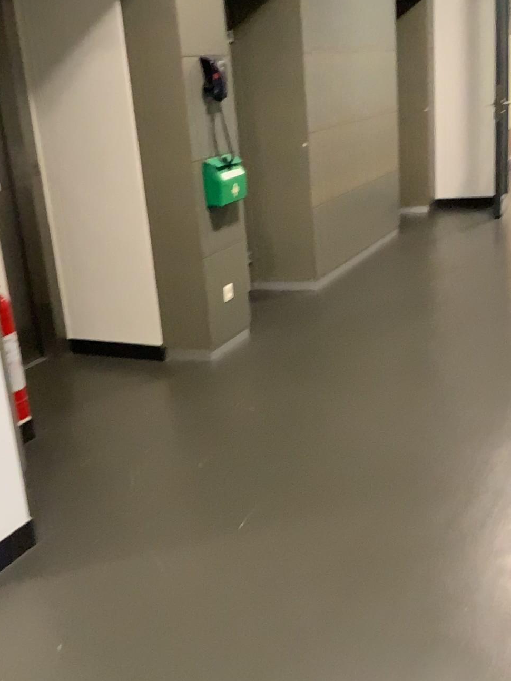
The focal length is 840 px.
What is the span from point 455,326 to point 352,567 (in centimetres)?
266

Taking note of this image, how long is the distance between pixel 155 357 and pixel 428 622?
2.72 meters

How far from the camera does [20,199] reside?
15.5ft

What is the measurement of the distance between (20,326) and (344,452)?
2.34m

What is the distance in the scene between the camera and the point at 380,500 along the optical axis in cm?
302

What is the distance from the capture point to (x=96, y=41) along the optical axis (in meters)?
4.31

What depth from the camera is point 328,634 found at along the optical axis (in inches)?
90.1

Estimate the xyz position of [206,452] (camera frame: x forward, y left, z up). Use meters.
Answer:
(3.54, 0.21, -0.47)

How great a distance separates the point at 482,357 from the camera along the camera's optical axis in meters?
4.43

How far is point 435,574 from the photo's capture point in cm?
253

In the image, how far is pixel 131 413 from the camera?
4031mm

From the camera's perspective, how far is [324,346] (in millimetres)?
4792

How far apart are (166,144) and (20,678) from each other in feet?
9.50

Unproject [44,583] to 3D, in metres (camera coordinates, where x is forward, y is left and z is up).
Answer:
(2.65, 0.67, -0.77)

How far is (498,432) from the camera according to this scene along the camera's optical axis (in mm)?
3510

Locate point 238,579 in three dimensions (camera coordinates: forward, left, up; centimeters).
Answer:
(259, 5, -74)

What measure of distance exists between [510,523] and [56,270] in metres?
3.01
